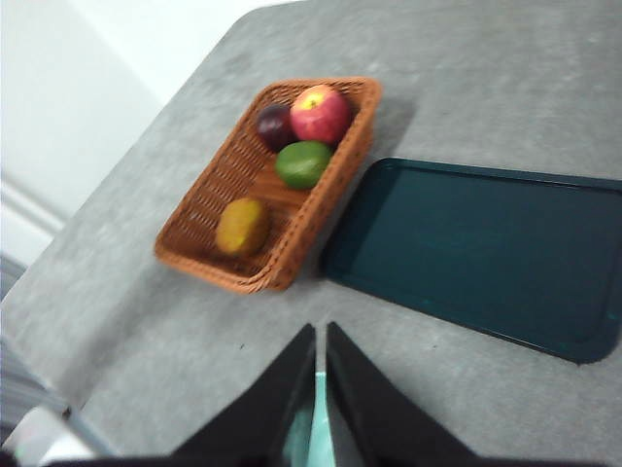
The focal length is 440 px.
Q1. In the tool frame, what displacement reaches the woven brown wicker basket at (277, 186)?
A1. left 5.3 centimetres, down 7.5 centimetres, forward 43.7 centimetres

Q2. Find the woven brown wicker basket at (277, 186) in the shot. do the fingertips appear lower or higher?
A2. lower

